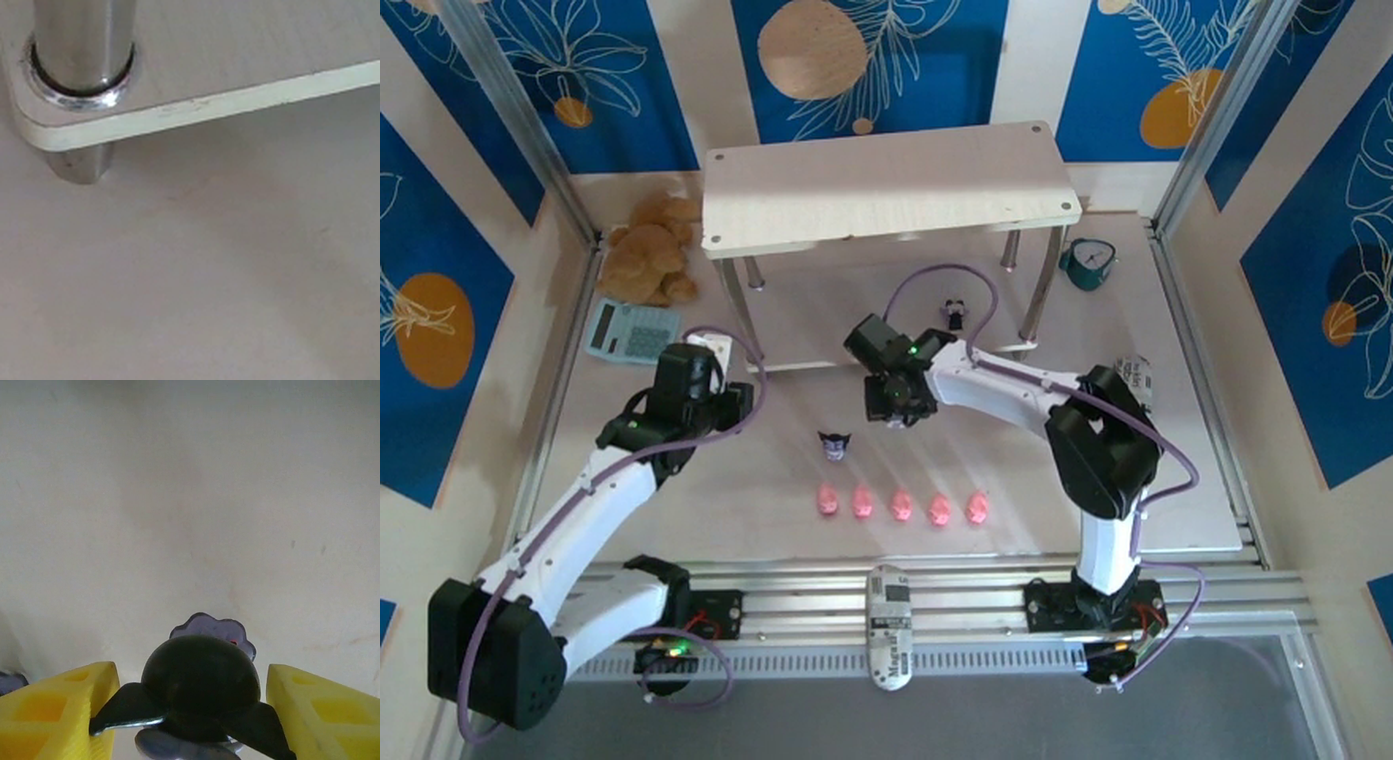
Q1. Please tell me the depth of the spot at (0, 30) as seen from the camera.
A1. 191 millimetres

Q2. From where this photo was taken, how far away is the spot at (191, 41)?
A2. 198 millimetres

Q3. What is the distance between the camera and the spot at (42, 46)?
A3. 179 millimetres

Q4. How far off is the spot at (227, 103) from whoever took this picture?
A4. 196 millimetres

